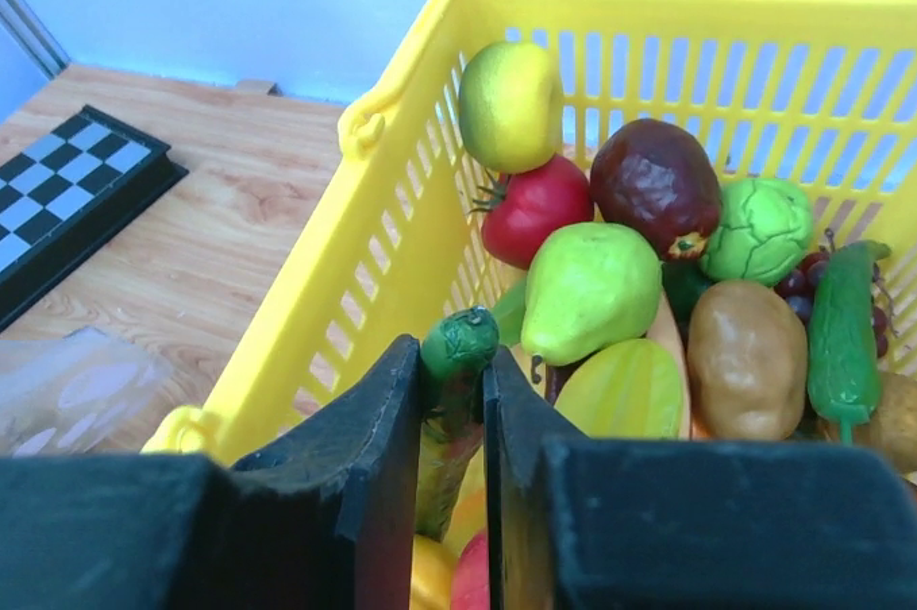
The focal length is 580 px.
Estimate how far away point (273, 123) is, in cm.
65.7
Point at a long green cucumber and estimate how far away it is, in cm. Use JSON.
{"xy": [843, 379], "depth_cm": 27.9}
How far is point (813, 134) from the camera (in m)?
0.34
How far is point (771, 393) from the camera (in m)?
0.29
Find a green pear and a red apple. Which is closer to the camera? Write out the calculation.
Green pear: pixel (596, 266), depth ~ 29.1 cm
Red apple: pixel (469, 579), depth ~ 22.4 cm
Depths: 22.4 < 29.1
Closer: red apple
